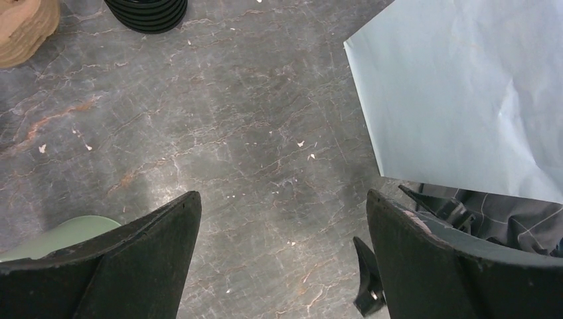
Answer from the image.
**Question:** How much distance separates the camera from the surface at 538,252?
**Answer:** 42.0 cm

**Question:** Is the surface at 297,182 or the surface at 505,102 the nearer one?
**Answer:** The surface at 505,102

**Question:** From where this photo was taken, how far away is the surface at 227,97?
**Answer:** 38.2 cm

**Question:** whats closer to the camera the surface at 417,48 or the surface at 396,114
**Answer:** The surface at 417,48

